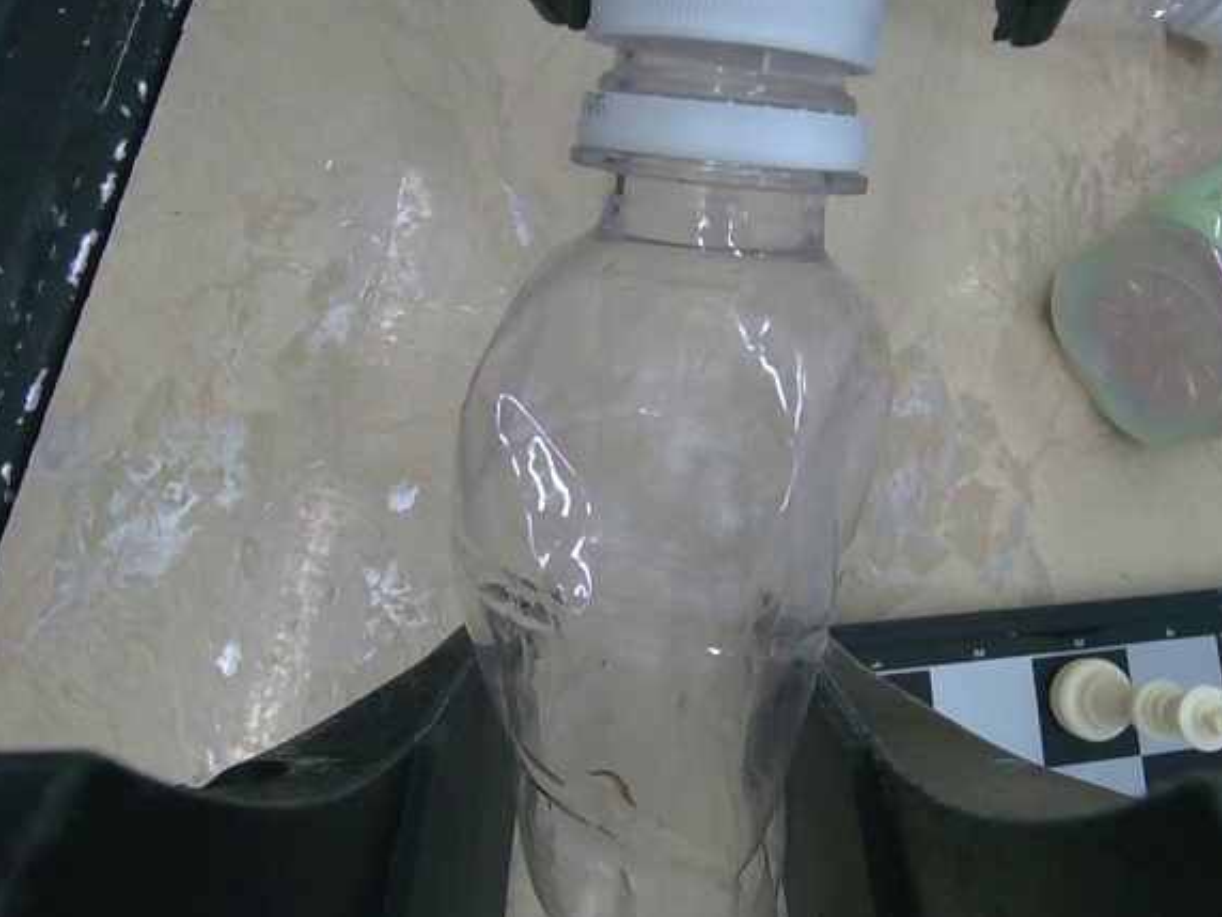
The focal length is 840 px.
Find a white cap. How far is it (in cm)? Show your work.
Location: (819, 22)
Edges: (588, 30), (879, 30)
Apparent span = 879 - 588 = 291 px
Real span ~ 2.9 cm
Depth = focal length * real span / apparent span = 840 * 2.9 / 291 = 8.4 cm
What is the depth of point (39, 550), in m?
0.245
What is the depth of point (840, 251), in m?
0.298
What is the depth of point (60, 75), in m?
0.256
